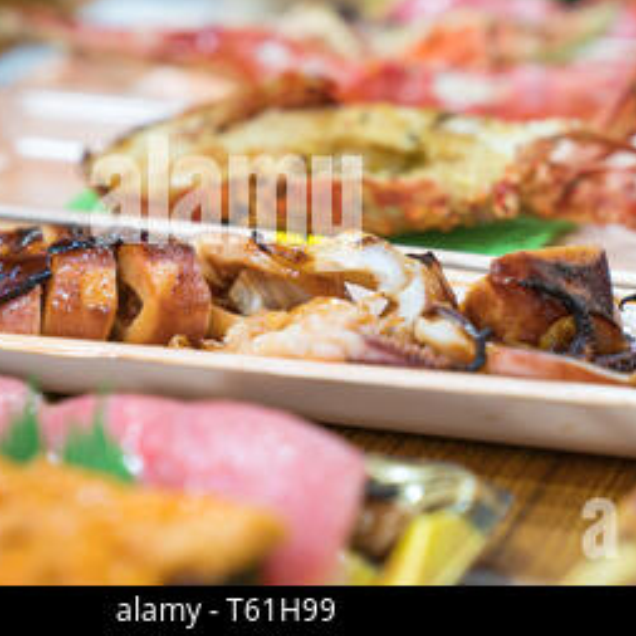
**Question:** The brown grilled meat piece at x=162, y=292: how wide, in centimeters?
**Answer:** 2.2 cm

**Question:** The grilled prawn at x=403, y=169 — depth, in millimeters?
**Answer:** 571 mm

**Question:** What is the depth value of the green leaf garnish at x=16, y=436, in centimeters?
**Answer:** 38.0 cm

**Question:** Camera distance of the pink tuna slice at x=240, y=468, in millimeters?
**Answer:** 371 mm

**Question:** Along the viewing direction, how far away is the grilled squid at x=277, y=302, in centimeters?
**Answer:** 46.1 cm

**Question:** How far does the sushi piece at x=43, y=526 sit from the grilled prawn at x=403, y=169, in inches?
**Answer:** 9.9 in

